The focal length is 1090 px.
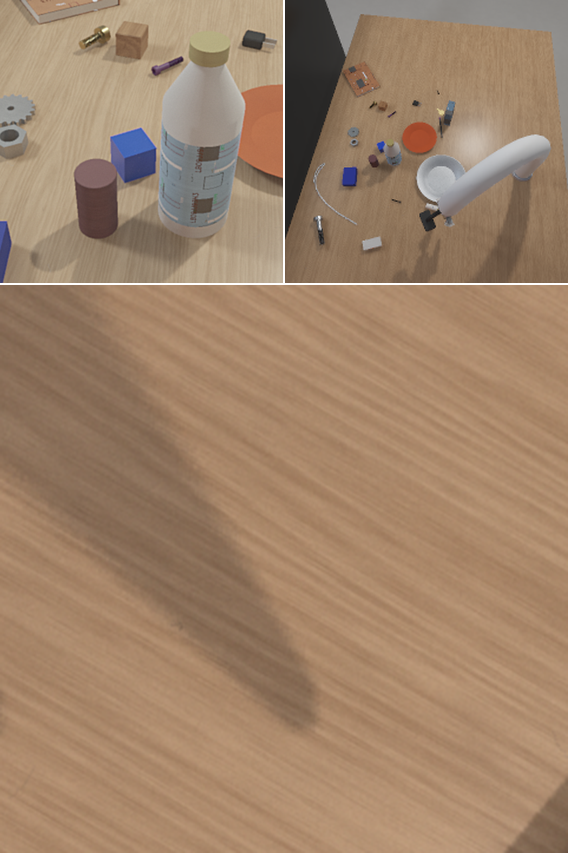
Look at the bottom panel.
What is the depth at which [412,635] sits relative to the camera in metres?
0.20

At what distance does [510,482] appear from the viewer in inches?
8.00

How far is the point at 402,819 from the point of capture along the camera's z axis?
0.20 meters

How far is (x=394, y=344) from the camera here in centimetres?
20.2

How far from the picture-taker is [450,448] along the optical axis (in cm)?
20.3

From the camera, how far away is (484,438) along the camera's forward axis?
0.666ft

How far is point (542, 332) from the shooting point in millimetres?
203

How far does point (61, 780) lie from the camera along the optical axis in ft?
0.67

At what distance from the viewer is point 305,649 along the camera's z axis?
0.20m
